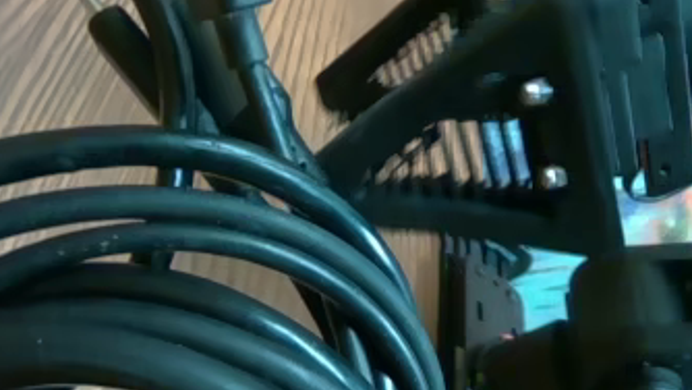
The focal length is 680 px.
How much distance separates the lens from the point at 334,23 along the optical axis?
541 mm

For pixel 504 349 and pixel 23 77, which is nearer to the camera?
pixel 23 77

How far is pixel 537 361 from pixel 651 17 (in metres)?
0.243

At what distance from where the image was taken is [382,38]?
0.827 ft

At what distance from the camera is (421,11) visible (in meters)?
0.249

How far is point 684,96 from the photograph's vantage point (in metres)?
0.162

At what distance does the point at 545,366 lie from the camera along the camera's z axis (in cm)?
35.0

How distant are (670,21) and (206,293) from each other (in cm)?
13.1

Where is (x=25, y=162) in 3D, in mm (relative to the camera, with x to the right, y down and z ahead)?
(-39, -4, 88)

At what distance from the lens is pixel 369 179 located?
6.73 inches

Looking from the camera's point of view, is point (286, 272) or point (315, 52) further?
point (315, 52)

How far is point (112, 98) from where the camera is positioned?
35.0cm

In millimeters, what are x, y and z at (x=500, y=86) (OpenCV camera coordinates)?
(36, -25, 154)

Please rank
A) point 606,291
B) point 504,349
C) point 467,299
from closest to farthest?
point 606,291, point 504,349, point 467,299

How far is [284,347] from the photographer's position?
0.251 ft

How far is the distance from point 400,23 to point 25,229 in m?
0.185

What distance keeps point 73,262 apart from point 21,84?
26.3 cm

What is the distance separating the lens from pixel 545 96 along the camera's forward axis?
15.1 cm

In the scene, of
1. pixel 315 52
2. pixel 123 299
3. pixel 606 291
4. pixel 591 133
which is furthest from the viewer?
pixel 315 52

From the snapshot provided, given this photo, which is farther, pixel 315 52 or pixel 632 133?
pixel 315 52

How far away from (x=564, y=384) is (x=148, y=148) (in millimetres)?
306

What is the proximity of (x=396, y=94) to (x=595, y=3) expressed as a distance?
4.9 centimetres

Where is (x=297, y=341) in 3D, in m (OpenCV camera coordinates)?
(-0.005, 0.017, 0.078)
